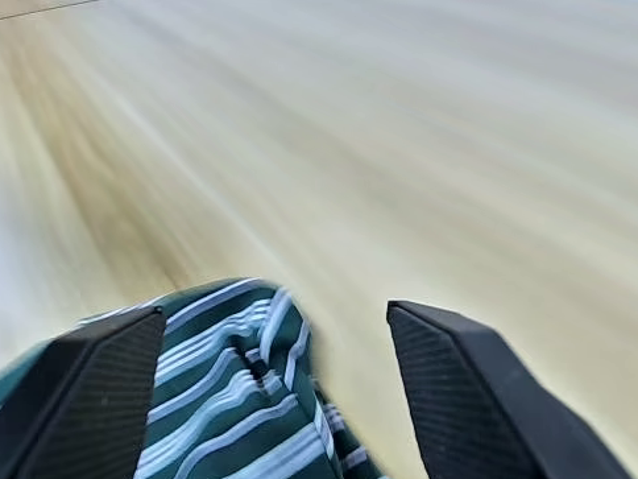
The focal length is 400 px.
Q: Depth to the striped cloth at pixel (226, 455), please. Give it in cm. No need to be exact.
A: 14 cm.
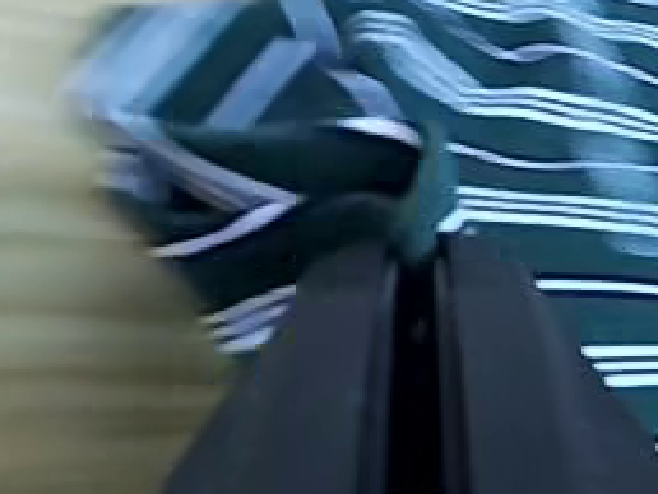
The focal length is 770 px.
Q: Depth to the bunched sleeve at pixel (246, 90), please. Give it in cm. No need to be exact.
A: 16 cm.
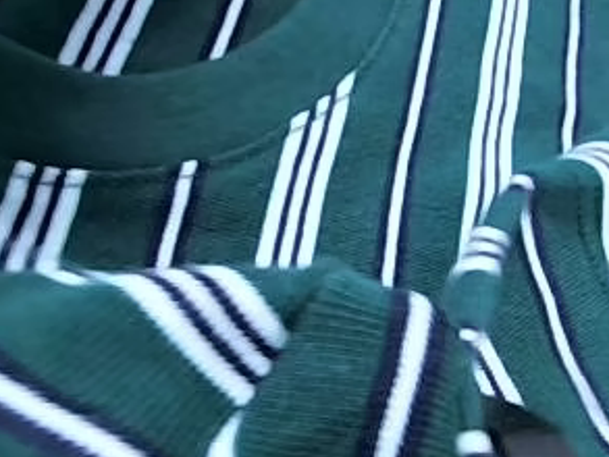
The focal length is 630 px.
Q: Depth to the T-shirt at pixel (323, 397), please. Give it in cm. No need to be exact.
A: 7 cm.
